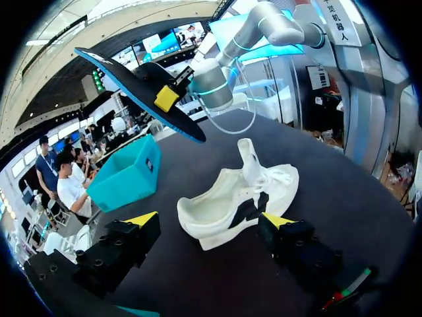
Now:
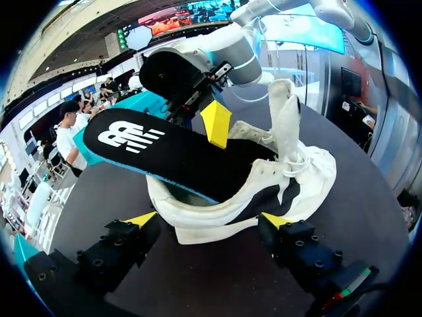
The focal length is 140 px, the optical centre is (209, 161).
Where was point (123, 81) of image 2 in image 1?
[106, 124]
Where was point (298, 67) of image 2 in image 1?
[267, 77]
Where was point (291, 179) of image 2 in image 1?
[261, 193]
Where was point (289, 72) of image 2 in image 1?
[260, 85]
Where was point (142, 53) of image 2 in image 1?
[118, 93]
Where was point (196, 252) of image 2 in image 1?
[215, 252]
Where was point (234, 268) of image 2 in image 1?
[242, 255]
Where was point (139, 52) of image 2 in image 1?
[116, 92]
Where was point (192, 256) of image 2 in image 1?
[213, 256]
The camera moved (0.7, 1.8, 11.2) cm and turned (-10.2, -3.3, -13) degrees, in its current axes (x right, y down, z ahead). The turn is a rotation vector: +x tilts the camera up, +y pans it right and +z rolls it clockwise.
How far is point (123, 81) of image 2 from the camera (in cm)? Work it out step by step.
In image 1: (106, 124)
Lens distortion: too large to triangulate
Depth: about 473.6 cm
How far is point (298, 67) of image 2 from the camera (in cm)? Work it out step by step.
In image 1: (267, 77)
Lens distortion: too large to triangulate
Depth: about 241.5 cm
